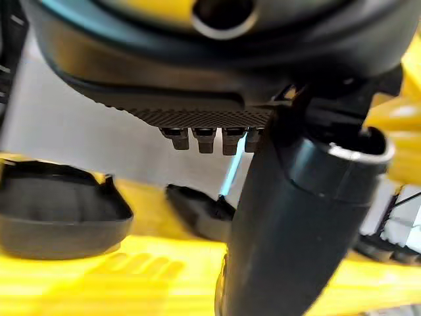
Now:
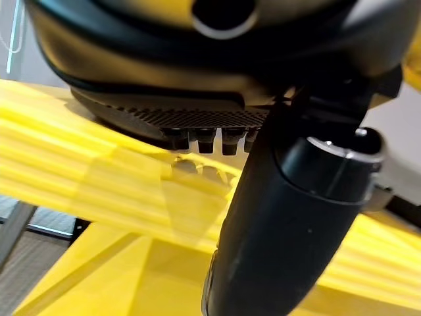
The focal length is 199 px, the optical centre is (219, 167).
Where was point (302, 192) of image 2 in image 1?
on the gripper
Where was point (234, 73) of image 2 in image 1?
on the gripper
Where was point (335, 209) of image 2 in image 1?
on the gripper
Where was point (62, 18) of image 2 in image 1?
on the gripper
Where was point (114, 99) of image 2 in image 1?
on the gripper
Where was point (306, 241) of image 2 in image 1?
on the gripper
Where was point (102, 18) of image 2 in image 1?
on the gripper
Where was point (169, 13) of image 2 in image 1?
on the gripper
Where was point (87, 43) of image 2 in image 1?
on the gripper
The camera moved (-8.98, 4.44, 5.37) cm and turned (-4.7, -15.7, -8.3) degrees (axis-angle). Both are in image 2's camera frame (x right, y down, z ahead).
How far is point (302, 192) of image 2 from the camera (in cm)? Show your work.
Same point in image 1: it moves with the camera, so can't triangulate
Depth by eye ≈ 6.5 cm
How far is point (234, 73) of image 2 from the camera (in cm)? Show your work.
Same point in image 1: it moves with the camera, so can't triangulate
Depth by eye ≈ 5.3 cm
